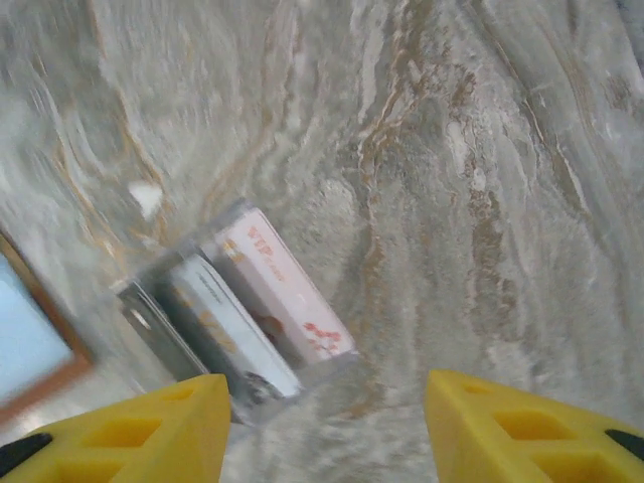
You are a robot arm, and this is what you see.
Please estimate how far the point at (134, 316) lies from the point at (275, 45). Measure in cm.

19.5 cm

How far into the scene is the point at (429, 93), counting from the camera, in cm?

28.7 cm

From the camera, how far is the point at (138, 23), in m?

0.238 m

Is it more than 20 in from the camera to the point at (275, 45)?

No

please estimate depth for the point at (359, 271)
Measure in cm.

27.4 cm

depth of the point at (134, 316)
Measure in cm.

23.6 cm

